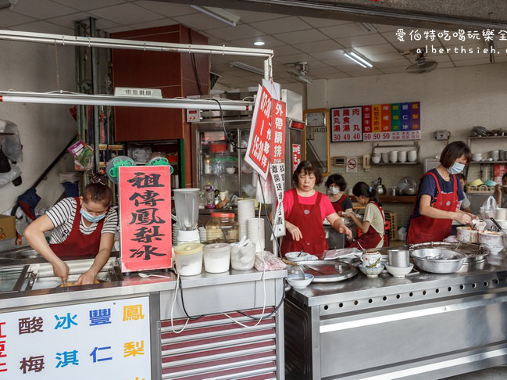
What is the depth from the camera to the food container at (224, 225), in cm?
244.9
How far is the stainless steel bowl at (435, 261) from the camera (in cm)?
268.8
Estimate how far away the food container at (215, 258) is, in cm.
218.9
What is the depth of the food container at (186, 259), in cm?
212.1
